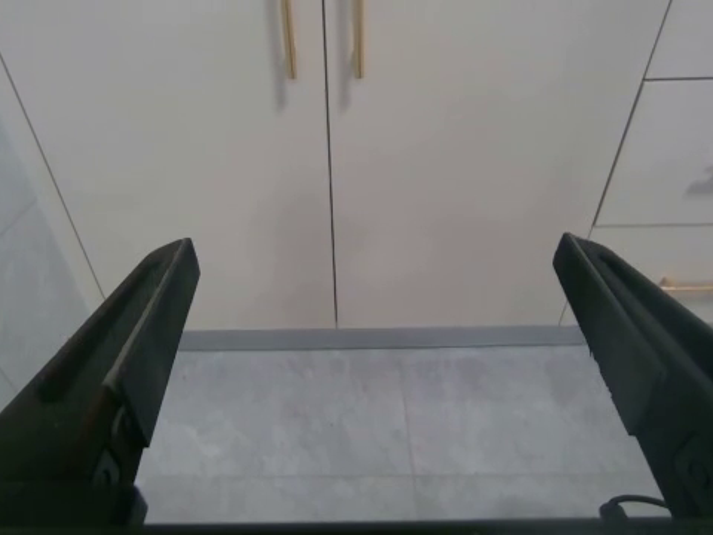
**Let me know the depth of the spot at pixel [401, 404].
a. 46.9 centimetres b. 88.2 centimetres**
b

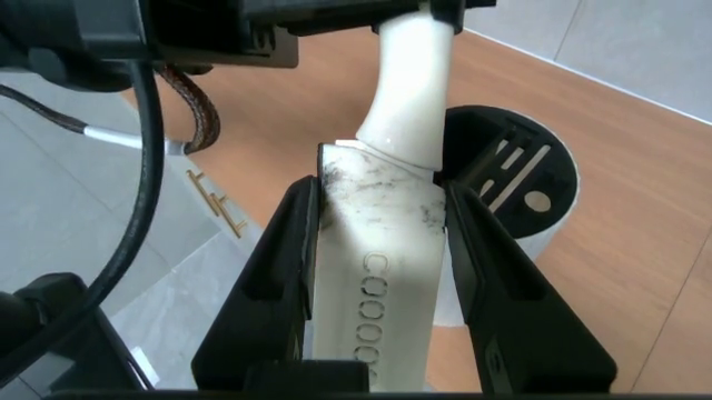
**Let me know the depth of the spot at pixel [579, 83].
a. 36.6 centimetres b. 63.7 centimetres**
b

